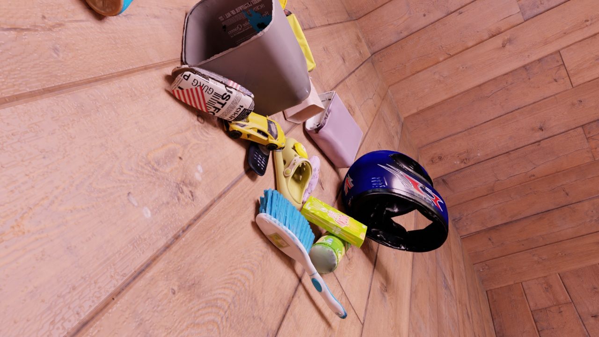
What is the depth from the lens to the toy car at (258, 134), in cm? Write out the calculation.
Opposite edges: (224, 121), (285, 140)
Real span parallel to the image plane: about 13.2 cm
Span in pixels = sqrt((285 - 224)^2 + (140 - 121)^2) = 64 px
Focal length: about 430 px
Depth = focal length * real span / span in pixels = 430 * 13.2 / 64 = 88.7 cm
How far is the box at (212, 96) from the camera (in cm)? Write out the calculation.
Opposite edges: (171, 75), (253, 108)
Real span parallel to the image plane: about 16.1 cm
Span in pixels = sqrt((253 - 171)^2 + (108 - 75)^2) = 88 px
Depth = focal length * real span / span in pixels = 430 * 16.1 / 88 = 78.7 cm
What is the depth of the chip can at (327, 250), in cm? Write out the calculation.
Opposite edges: (339, 237), (318, 272)
Real span parallel to the image plane: about 9.7 cm
Span in pixels = sqrt((339 - 318)^2 + (272 - 237)^2) = 41 px
Depth = focal length * real span / span in pixels = 430 * 9.7 / 41 = 101.7 cm
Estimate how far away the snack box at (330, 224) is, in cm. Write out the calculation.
Opposite edges: (303, 205), (364, 238)
Real span parallel to the image plane: about 16.3 cm
Span in pixels = sqrt((364 - 303)^2 + (238 - 205)^2) = 69 px
Depth = focal length * real span / span in pixels = 430 * 16.3 / 69 = 101.6 cm
